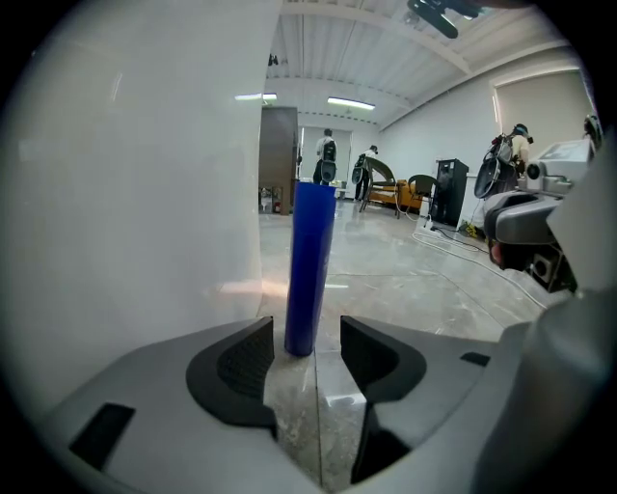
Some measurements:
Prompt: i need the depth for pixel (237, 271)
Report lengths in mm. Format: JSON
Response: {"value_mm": 149}

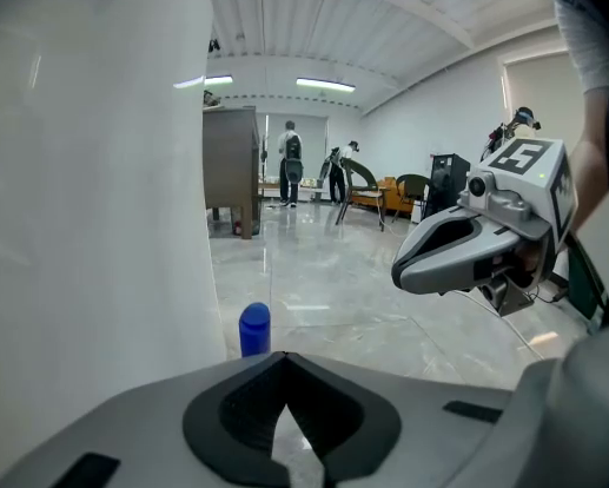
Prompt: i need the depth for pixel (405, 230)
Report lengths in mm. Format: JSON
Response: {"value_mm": 2133}

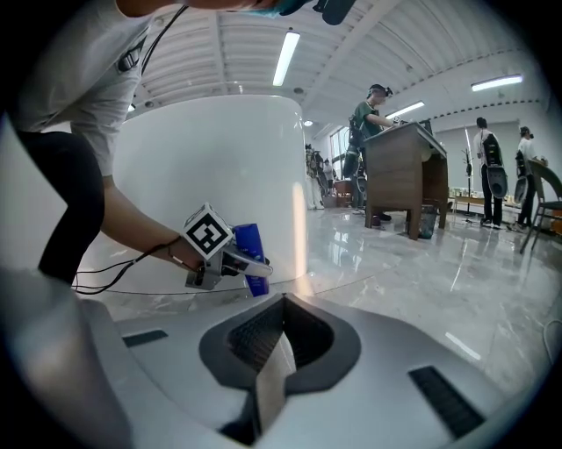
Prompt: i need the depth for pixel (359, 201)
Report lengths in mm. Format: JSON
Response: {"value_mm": 3301}

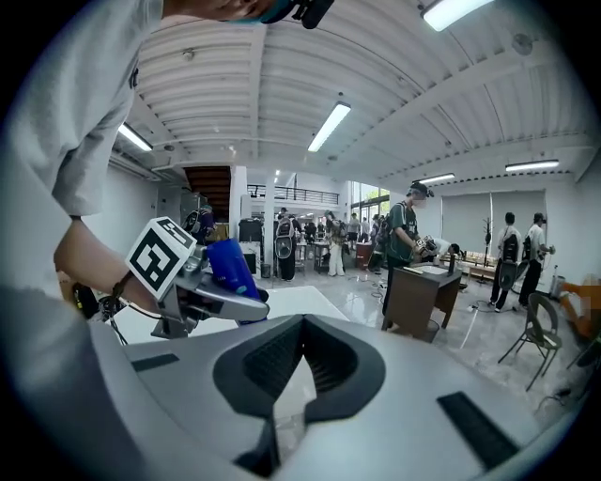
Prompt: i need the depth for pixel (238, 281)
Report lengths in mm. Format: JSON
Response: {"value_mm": 174}

